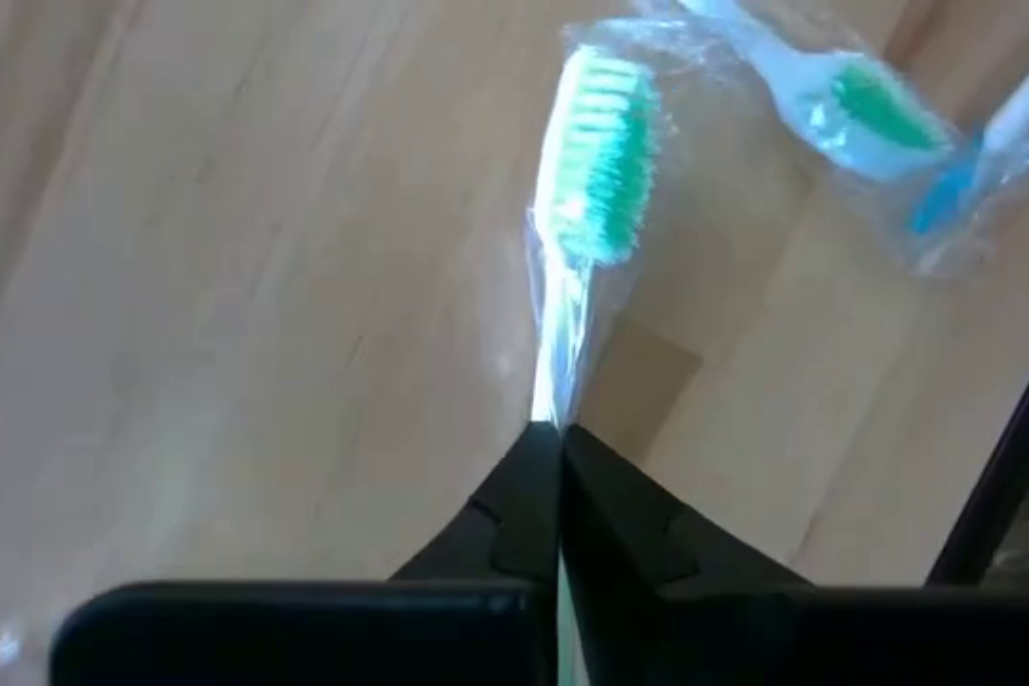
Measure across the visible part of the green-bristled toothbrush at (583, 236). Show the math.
True span: about 1.8 cm
Endpoints: (536, 229), (634, 245)
Span in the image = sqrt((634 - 536)^2 + (245 - 229)^2) = 99 px
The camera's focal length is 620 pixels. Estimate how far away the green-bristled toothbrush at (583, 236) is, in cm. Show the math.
Depth = focal length * true span / span in the image = 620 * 1.8 / 99 = 11.3 cm
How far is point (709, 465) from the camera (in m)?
0.139
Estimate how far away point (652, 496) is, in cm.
7.5
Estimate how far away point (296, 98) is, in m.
0.094
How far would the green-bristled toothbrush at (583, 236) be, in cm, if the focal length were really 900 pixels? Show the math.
Depth = focal length * true span / span in the image = 900 * 1.8 / 99 = 16.4 cm
